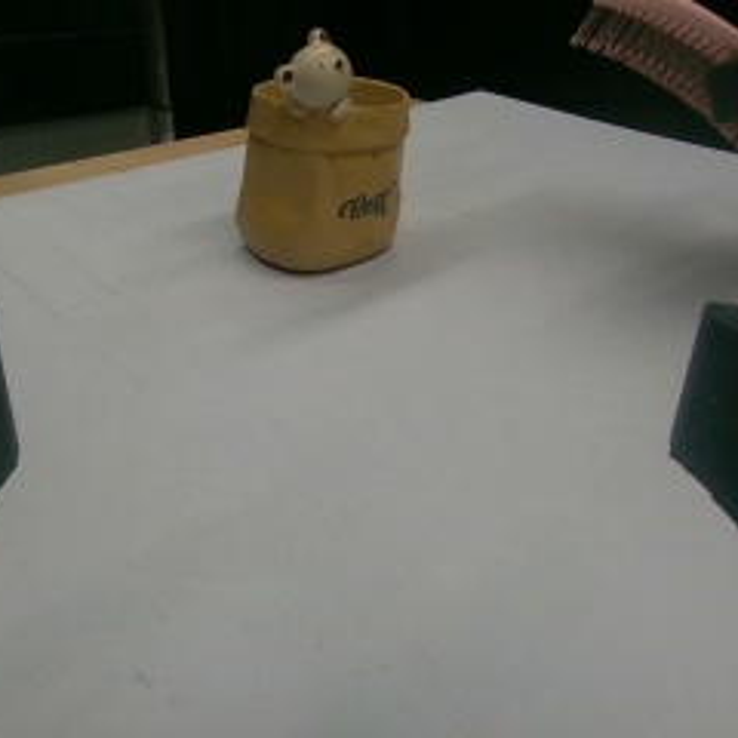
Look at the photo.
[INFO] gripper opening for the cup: 7 centimetres
